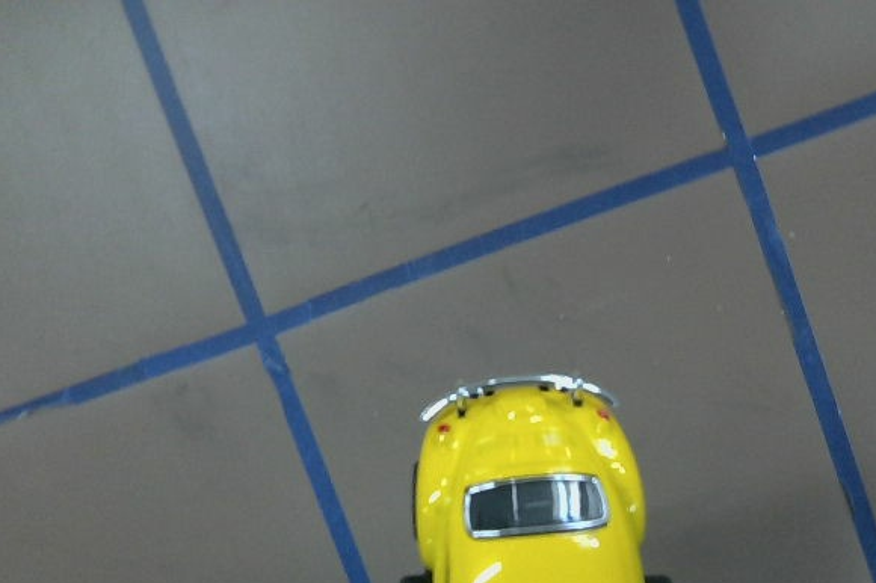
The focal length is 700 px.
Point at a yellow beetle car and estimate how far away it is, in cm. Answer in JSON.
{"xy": [529, 499], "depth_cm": 13.3}
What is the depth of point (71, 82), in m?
0.33
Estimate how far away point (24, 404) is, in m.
0.35
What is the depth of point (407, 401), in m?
0.34
